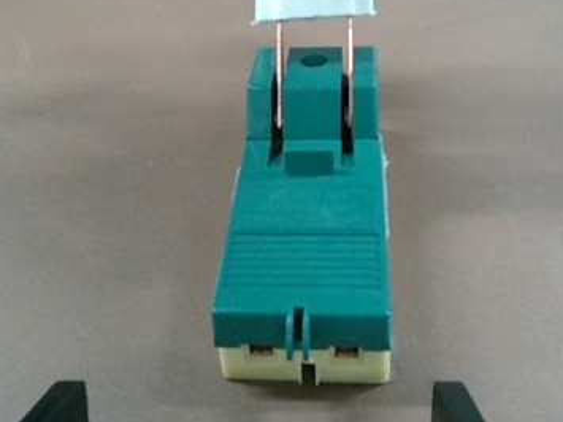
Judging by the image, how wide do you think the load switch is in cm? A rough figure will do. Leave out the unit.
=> 4
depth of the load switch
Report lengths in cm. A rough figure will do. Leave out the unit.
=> 17
